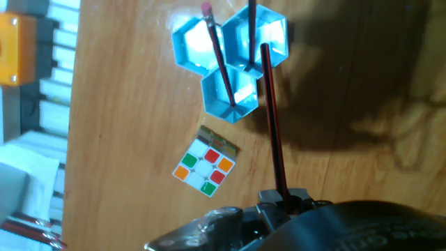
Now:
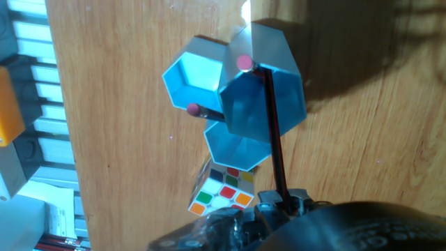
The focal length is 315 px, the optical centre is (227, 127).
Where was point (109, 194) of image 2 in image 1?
[94, 169]
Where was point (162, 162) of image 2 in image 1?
[151, 136]
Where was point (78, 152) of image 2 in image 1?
[74, 118]
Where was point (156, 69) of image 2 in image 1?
[162, 44]
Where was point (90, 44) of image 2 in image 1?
[109, 16]
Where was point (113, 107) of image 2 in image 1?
[117, 76]
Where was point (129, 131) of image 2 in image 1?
[127, 101]
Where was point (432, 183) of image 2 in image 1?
[394, 180]
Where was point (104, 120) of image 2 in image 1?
[106, 88]
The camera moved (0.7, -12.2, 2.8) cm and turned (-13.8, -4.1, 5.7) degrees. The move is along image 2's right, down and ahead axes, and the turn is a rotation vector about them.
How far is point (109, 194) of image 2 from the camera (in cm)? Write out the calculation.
In image 1: (94, 169)
Lens distortion: small
Corrected for the turn = (94, 169) rotated by (13.8, 4.1, -5.7) degrees = (122, 104)
Disparity in y = 104 − 194 = -90 px
Pixels from centre = 104 − 127 = -23 px
Depth = (focal length × move down − pixels from centre × move ahead) ÷ disparity = (315 × (-12.2) − (-23) × 2.8) ÷ (-90) = (-3843 − (-64.4)) ÷ (-90) = -3778.6 ÷ (-90) = 42.0 cm
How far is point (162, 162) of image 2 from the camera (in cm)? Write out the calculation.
In image 1: (151, 136)
Lens distortion: small
Corrected for the turn = (151, 136) rotated by (13.8, 4.1, -5.7) degrees = (171, 66)
Disparity in y = 66 − 162 = -96 px
Pixels from centre = 66 − 127 = -61 px
Depth = (focal length × move down − pixels from centre × move ahead) ÷ disparity = (315 × (-12.2) − (-61) × 2.8) ÷ (-96) = (-3843 − (-170.8)) ÷ (-96) = -3672.2 ÷ (-96) = 38.3 cm
